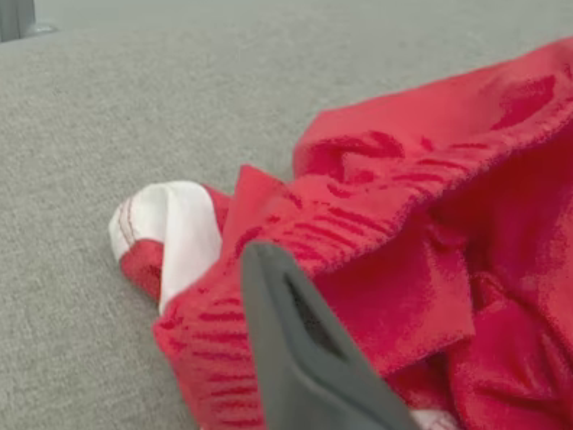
Measure how much further back pixel 148,28 is relative to pixel 457,329.
[A] 7.0 centimetres
[B] 22.7 centimetres
[C] 15.3 centimetres
[D] 10.3 centimetres
Answer: B
How far does the camera sit from pixel 553,70?
[A] 20.0 centimetres
[B] 10.3 centimetres
[C] 75.4 centimetres
[D] 38.8 centimetres
Answer: A
What's the depth to pixel 431,16?
[A] 85.7 centimetres
[B] 44.2 centimetres
[C] 22.8 centimetres
Answer: B
In this picture, how far from the camera is pixel 75,25?
[A] 71.5 centimetres
[B] 44.9 centimetres
[C] 17.7 centimetres
[D] 28.2 centimetres
Answer: A
